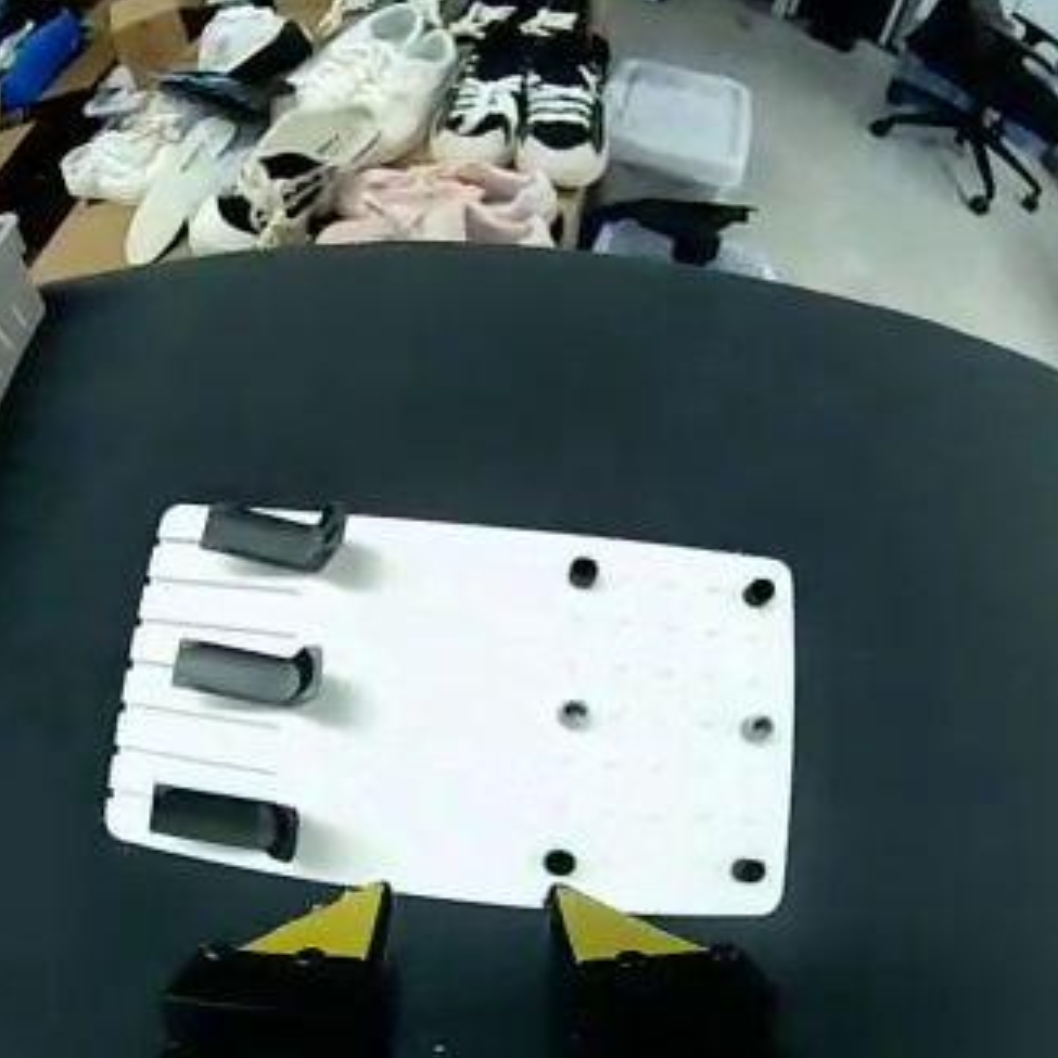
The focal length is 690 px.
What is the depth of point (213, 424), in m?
0.331
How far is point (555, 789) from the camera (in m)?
0.274
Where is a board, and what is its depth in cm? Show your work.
Position in the image: (460, 695)
Edges: (439, 896), (476, 530)
Size in the image = sqrt((476 - 439)**2 + (896 - 530)**2) = 368 px
Physical size ~ 15.8 cm
Depth = focal length * physical size / size in the image = 690 * 15.8 / 368 = 29.6 cm
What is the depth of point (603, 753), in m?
0.277
